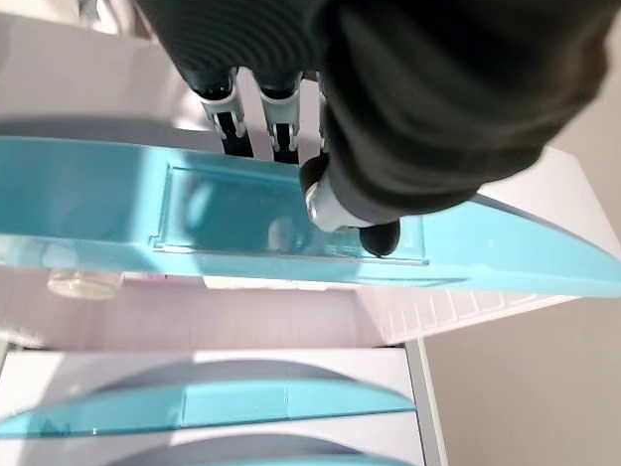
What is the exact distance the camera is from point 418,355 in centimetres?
37.1

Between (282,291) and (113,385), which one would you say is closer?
(113,385)

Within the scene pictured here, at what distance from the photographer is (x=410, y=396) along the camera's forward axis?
13.55 inches

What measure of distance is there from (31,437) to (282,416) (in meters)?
0.210

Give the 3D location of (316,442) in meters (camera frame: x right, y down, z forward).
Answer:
(0.006, 0.207, 0.288)

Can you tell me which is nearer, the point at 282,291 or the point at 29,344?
the point at 29,344

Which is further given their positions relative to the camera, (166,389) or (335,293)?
(335,293)

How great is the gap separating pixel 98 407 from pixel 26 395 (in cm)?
6.1

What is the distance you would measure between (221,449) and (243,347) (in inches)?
3.69

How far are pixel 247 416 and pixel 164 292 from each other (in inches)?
6.30

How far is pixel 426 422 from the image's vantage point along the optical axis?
1.086ft

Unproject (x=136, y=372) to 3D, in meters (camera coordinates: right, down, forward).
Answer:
(-0.166, 0.133, 0.280)

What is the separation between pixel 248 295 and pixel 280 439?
0.506 ft

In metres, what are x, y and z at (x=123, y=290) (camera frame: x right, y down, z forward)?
(-0.203, 0.063, 0.324)

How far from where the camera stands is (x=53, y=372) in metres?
0.265

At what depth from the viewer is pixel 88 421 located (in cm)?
25.0

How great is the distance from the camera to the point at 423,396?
1.137 feet

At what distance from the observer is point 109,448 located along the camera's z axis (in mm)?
243

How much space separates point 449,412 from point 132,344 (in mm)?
358

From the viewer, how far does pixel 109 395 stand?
263 millimetres

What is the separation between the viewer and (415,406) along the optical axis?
339 millimetres
